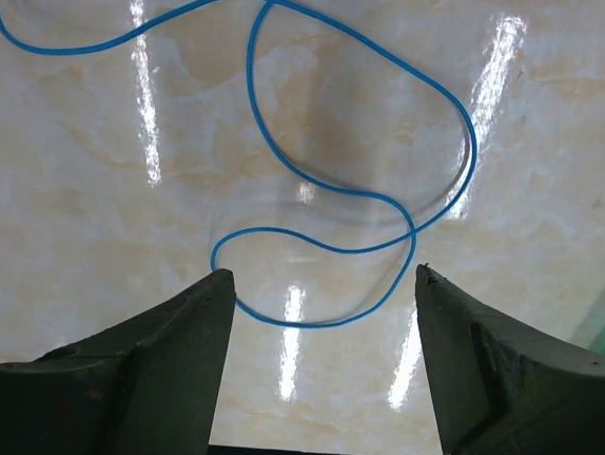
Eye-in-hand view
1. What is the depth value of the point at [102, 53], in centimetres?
14.9
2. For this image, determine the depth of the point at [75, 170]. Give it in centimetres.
17.4
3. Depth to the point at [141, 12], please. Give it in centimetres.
14.2
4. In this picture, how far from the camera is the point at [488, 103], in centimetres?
15.1
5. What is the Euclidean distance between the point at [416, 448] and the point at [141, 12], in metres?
0.280
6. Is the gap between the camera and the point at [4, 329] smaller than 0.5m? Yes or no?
Yes.
